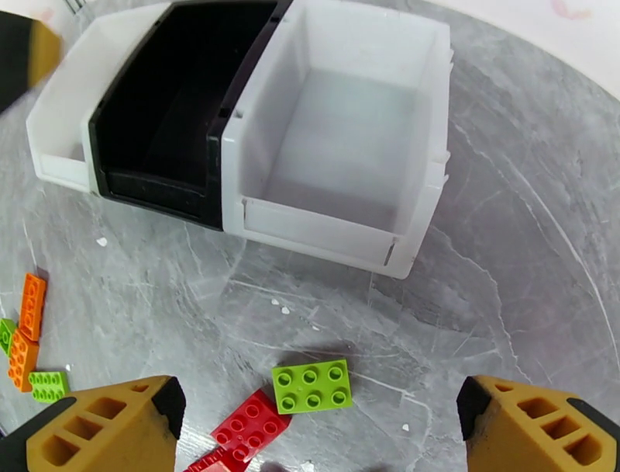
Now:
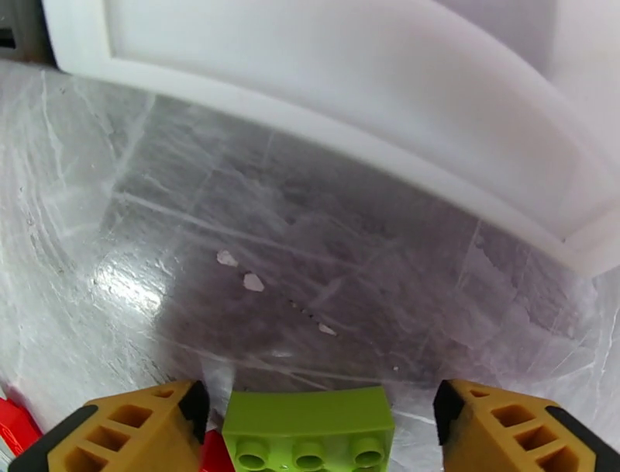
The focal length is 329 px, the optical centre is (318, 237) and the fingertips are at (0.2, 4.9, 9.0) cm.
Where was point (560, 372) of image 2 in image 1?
[463, 354]
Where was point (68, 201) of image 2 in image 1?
[204, 283]
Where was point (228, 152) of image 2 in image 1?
[274, 264]
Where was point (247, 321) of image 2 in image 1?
[283, 327]
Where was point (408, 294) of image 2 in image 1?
[346, 310]
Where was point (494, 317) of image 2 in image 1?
[393, 319]
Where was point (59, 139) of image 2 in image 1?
[199, 258]
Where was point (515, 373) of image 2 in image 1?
[422, 352]
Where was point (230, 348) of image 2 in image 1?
[276, 341]
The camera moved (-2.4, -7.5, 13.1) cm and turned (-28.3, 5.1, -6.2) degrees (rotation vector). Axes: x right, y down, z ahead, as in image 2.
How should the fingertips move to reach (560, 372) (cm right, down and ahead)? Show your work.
Match in image 1: (463, 354)
Lens distortion: too large to triangulate
Depth by eye ≈ 10.0 cm
Right of the camera ≈ 10.5 cm
Down from the camera ≈ 5.9 cm
Offset = (right, down, depth) - fingertips = (10.5, 5.9, 10.0) - (0.2, 4.9, 9.0) = (10.3, 1.0, 1.0) cm
Between the fingers? no
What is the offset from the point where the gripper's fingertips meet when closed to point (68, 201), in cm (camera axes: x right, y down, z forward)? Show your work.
Match in image 1: (204, 283)
Lens distortion: too large to triangulate
Depth by eye ≈ 7.5 cm
Right of the camera ≈ -7.6 cm
Down from the camera ≈ -1.1 cm
Offset = (right, down, depth) - fingertips = (-7.6, -1.1, 7.5) - (0.2, 4.9, 9.0) = (-7.8, -6.0, -1.5) cm
Between the fingers? no
